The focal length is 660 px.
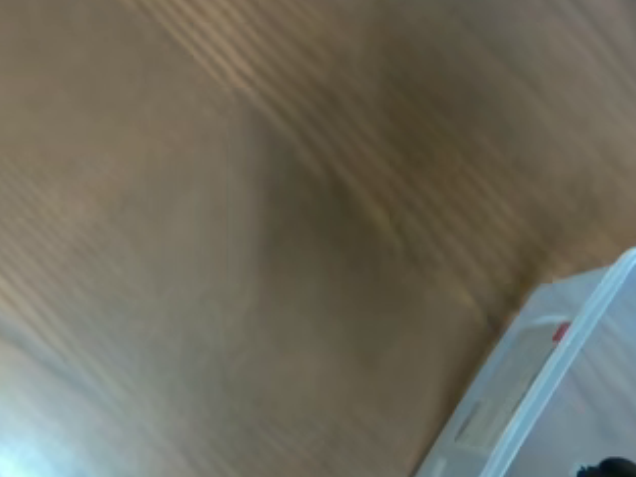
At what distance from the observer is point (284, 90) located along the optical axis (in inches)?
16.11

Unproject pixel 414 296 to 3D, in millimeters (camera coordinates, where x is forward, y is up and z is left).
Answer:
(407, -35, -57)

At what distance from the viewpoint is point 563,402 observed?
417mm

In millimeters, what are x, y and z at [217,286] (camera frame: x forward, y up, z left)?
(380, -28, 59)

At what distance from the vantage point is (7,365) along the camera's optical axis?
346 mm

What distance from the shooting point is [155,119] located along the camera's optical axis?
387 mm

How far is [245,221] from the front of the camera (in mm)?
390

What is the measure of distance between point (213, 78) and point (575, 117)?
240mm

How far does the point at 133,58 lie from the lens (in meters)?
0.39

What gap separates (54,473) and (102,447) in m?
0.03

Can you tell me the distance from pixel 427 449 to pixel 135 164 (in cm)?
24.0

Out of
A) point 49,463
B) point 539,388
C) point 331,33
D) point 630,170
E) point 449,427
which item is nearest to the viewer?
point 539,388

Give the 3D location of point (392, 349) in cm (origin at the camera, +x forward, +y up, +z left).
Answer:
(39.8, -6.6, -4.3)

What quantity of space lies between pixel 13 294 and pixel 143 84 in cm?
14.3

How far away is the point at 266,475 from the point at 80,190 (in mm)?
194

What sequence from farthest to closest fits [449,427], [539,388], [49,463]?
1. [449,427]
2. [49,463]
3. [539,388]

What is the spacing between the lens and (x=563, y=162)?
1.465 feet

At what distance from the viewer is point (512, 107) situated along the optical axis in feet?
1.46

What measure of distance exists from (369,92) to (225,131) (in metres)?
0.10

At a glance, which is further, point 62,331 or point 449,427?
point 449,427

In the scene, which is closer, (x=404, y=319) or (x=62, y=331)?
(x=62, y=331)

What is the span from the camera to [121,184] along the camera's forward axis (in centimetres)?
37.6

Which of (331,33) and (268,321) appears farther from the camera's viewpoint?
(331,33)
